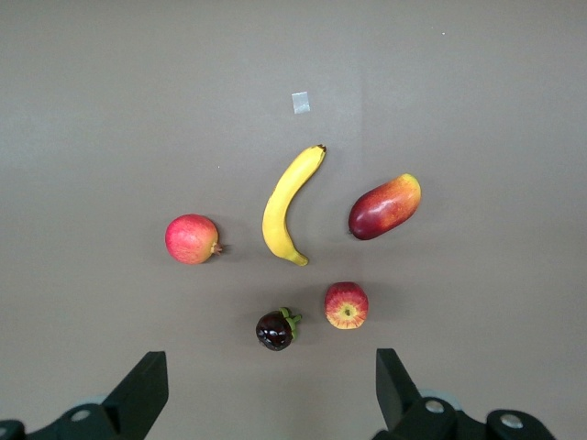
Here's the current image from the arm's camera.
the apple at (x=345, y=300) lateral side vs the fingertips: Right.
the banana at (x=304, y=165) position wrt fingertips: Right 22 millimeters, up 116 millimeters, forward 368 millimeters.
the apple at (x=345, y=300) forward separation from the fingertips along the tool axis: 356 millimeters.
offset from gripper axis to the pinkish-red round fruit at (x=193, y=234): Left 141 millimeters, up 16 millimeters.
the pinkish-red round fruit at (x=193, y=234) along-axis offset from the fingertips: 358 millimeters.
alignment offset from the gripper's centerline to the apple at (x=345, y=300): Right 82 millimeters, down 82 millimeters.
